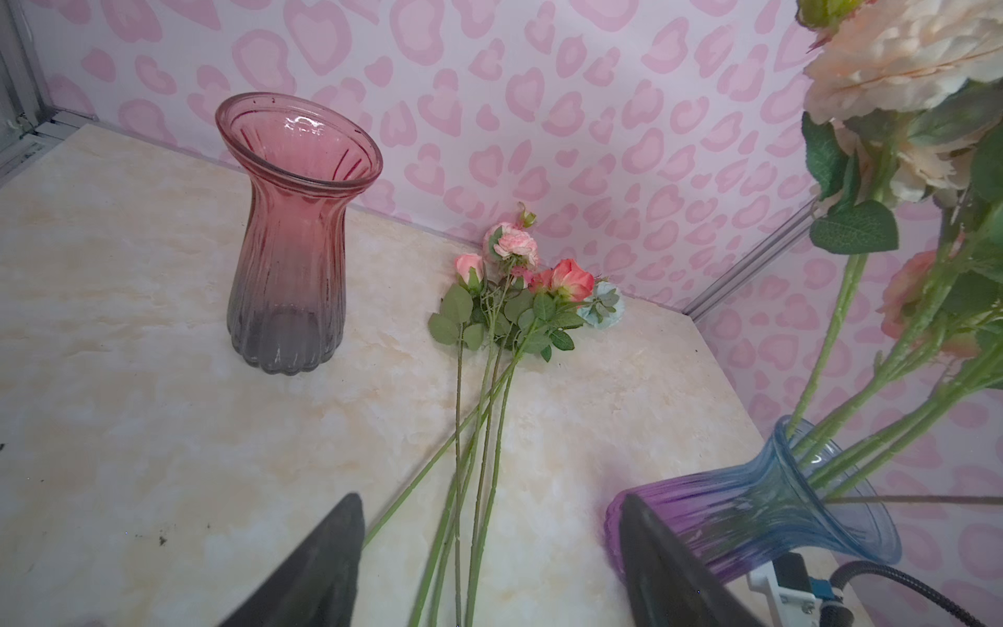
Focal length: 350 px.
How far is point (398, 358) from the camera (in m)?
0.421
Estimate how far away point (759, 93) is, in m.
0.544
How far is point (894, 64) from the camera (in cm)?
15.7
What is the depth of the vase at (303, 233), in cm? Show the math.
Real span ≈ 22.2 cm
Edge pixels: (296, 98), (311, 369)
Span in pixels = √((311 − 296)² + (369 − 98)²) = 271 px
Depth = focal length × real span / span in pixels = 350 × 22.2 / 271 = 28.7 cm
